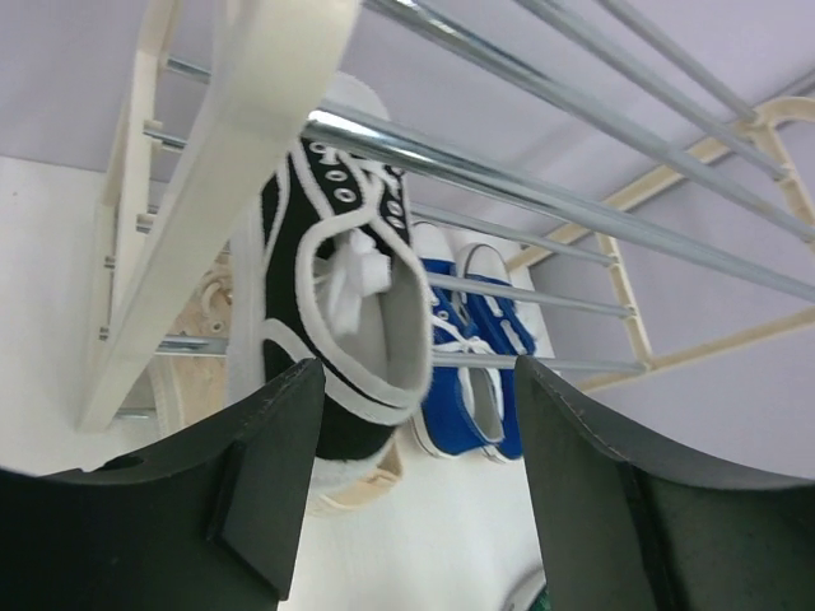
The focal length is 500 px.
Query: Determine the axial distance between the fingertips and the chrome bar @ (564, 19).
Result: 256 millimetres
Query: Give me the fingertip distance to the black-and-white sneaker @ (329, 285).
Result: 65 millimetres
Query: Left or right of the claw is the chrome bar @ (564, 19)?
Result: right
